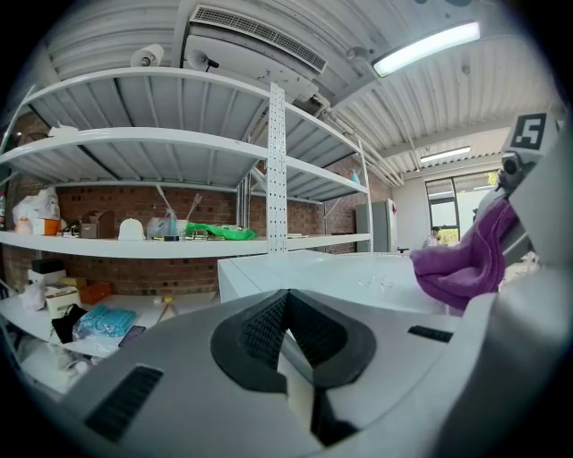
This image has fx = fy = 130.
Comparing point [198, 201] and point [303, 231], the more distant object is point [303, 231].
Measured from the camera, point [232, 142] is 486mm away.
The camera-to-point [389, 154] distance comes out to 2419mm.
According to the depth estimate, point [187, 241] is 429mm from the camera.
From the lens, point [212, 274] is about 1004mm away.
